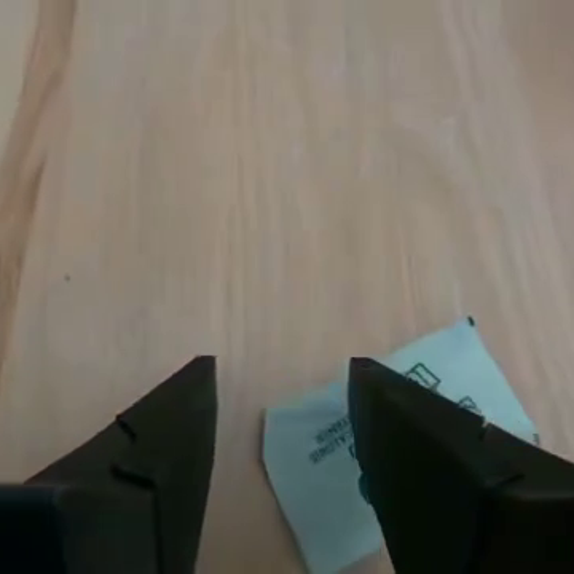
To line the gripper up with the packet at (319, 487), it needs to move 0.8 cm right.
